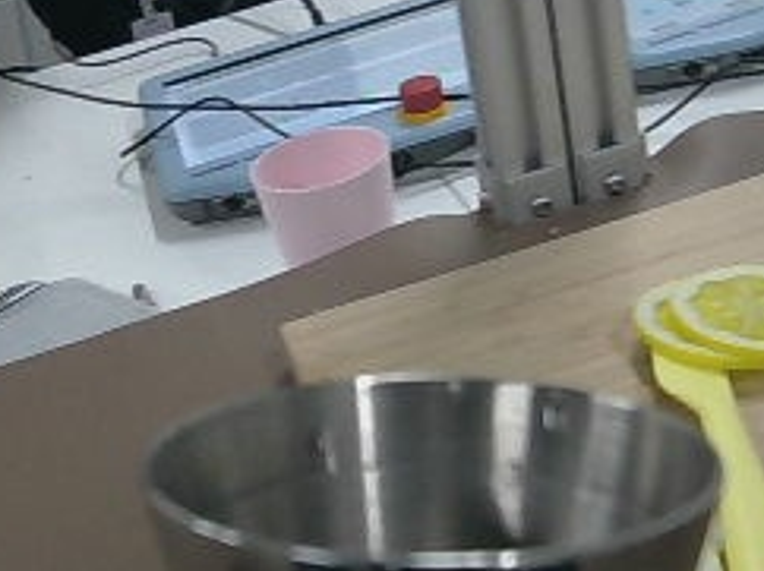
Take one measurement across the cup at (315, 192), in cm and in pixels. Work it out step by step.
Physical size ≈ 6.9 cm
Edge pixels: (266, 213), (388, 161)
Size in the image = √((388 − 266)² + (213 − 161)²) = 133 px
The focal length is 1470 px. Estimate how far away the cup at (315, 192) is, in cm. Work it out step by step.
Distance = focal length × physical size ÷ size in the image = 1470 × 6.9 ÷ 133 = 76.3 cm
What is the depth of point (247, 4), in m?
1.344
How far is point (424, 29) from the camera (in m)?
1.065
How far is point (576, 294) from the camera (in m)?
0.535
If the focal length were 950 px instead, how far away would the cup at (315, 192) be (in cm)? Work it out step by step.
Distance = focal length × physical size ÷ size in the image = 950 × 6.9 ÷ 133 = 49.3 cm
